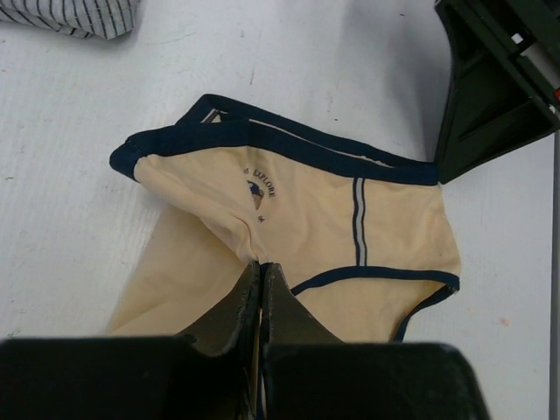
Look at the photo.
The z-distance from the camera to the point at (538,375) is 26.6 centimetres.
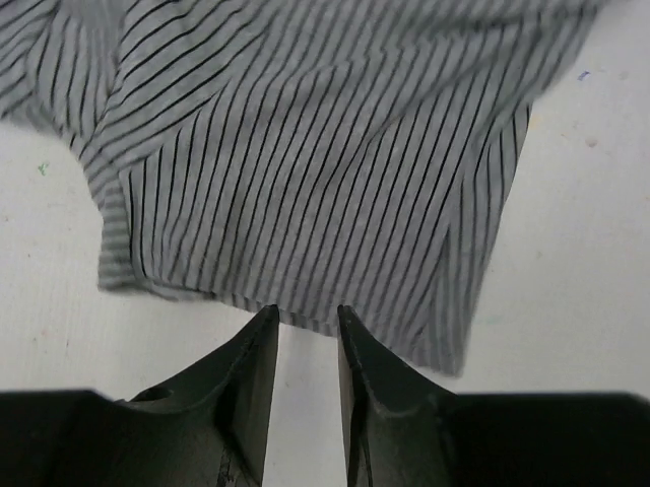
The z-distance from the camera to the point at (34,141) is 19.3 centimetres.
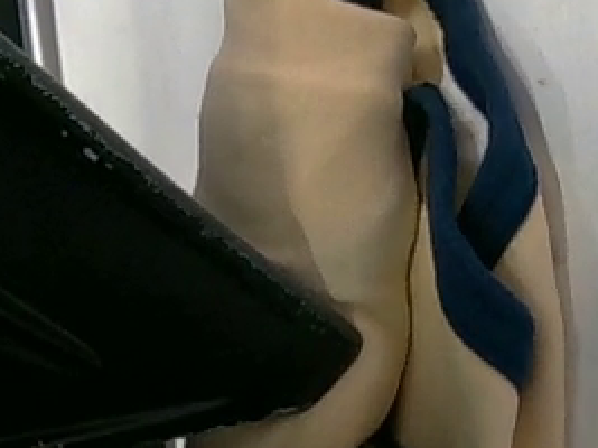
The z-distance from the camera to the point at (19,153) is 9.0 centimetres.
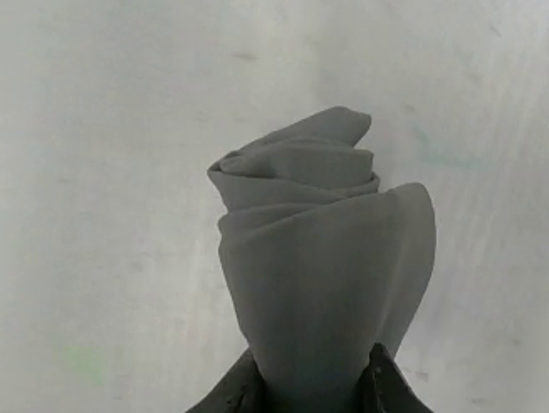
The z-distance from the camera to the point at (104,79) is 20.0 centimetres.
